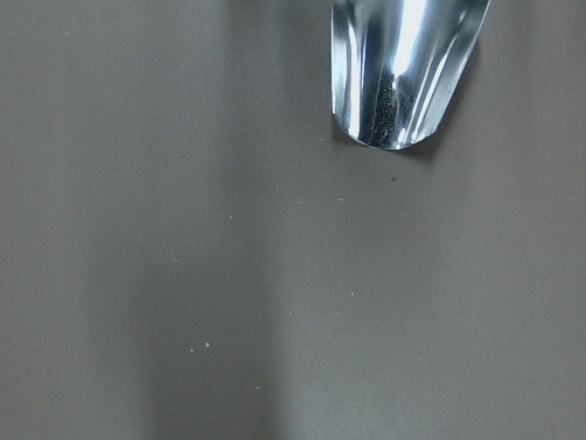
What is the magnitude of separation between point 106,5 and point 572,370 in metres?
0.402

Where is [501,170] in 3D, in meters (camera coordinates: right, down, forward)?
(0.140, -0.033, 0.358)

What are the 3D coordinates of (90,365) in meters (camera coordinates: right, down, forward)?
(-0.136, 0.099, 0.368)

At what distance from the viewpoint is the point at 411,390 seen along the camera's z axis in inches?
13.91

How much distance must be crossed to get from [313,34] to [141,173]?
15.1 cm

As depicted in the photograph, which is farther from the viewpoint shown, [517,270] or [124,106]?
[124,106]

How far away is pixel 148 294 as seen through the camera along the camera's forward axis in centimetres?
36.9

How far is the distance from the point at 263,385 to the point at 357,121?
0.611 ft

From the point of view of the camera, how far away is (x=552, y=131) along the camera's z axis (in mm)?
357

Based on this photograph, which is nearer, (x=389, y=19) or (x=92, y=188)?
(x=389, y=19)

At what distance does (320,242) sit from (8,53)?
0.254 m

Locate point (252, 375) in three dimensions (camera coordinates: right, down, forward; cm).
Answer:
(-2.7, 10.4, 36.1)

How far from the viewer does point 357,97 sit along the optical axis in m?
0.354

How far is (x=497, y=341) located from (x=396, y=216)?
4.20 inches

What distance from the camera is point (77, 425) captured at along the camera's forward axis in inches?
14.40

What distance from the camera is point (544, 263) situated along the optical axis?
35.3cm

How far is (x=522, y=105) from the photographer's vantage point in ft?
1.179

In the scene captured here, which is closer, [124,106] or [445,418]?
[445,418]

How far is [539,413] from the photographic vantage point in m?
0.347

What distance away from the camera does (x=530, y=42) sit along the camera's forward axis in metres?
0.361

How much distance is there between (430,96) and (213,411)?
0.253 meters
